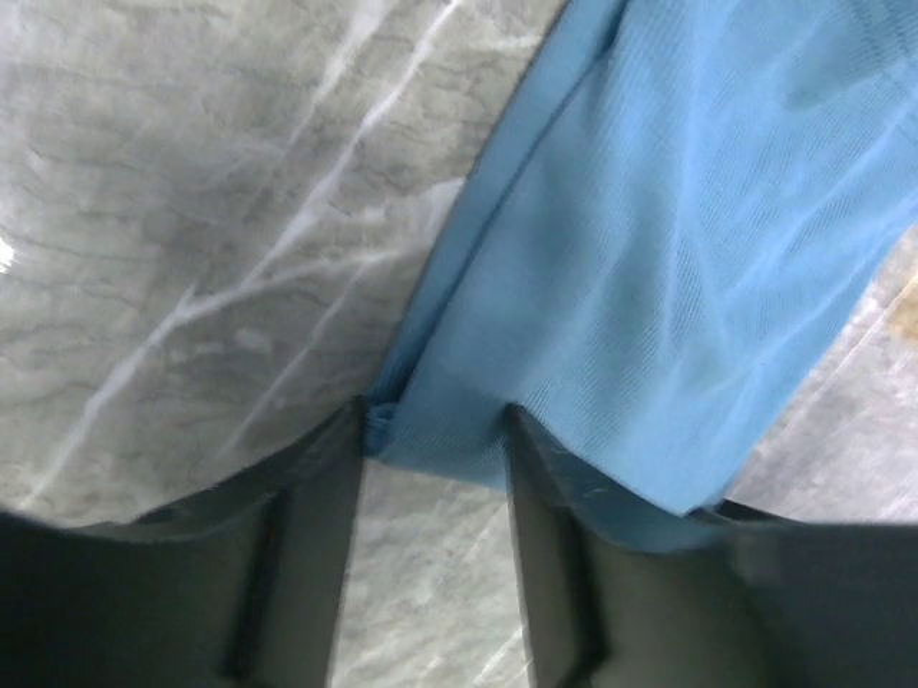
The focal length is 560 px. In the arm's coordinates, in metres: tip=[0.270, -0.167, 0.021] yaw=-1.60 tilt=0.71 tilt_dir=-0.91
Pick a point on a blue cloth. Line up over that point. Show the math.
Blue cloth: at (686, 199)
Spot straight below the gripper: (425, 406)
Gap right in the picture ~ 0.082 m
Gap up in the picture ~ 0.049 m
Picture right, in the arm's axes = (cos(yaw), sin(yaw)) = (cos(-1.60), sin(-1.60)) = (-0.029, -1.000)
Picture up, in the arm's axes = (-sin(yaw), cos(yaw)) = (1.000, -0.029)
Move = gap right * picture right + gap up * picture up = 0.082 * (-0.029, -1.000) + 0.049 * (1.000, -0.029) = (0.047, -0.083) m
New position = tip + move = (0.270, -0.167) + (0.047, -0.083) = (0.317, -0.250) m
Distance to move = sqrt(0.047**2 + (-0.083)**2) = 0.095 m
Lined up to begin with (within 0.02 m)? 0.095 >= 0.02, so no
